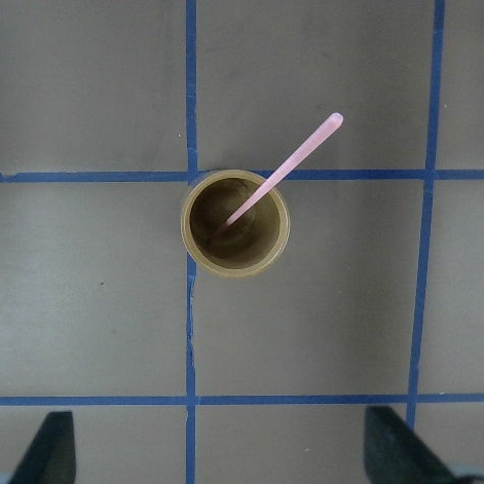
Input: Determine the axial distance between the fingertips and the cup. (Unit: mm) Digits only.
Output: 279
Input: what sideways move puts the gripper in line with the cup in mm? Digits only. Use signs: + is right.
Output: +43
Input: How much do I need to move up or down, in my own frame, to center the gripper on the cup in mm? Digits only. Positive means down.
Output: -22
